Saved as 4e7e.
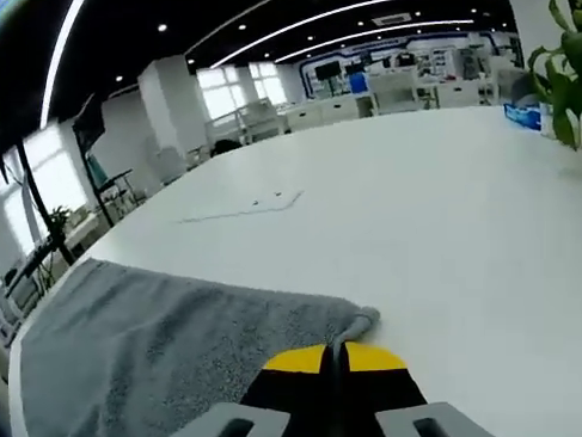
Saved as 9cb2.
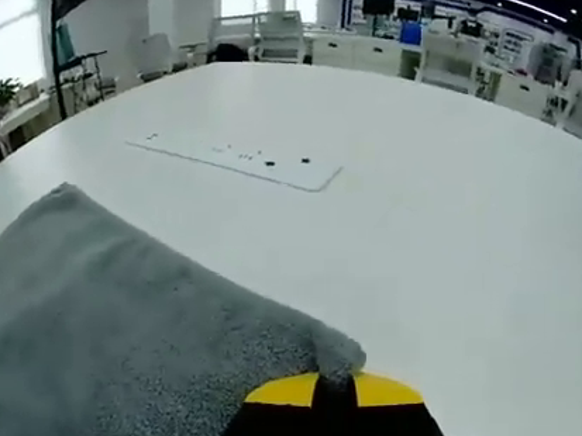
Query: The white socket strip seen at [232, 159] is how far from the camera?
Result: Approx. 0.295 meters.
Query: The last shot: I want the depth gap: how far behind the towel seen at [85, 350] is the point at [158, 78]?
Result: Approx. 2.599 meters.
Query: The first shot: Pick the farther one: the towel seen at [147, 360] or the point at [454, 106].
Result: The point at [454, 106].
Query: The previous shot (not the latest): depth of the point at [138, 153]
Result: Approx. 4.229 meters.
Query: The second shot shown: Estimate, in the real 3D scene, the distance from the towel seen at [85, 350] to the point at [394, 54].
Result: Approx. 2.530 meters.
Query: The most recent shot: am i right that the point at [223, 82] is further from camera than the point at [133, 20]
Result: Nope.
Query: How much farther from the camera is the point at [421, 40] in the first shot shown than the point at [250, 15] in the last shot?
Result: 2.339 meters.
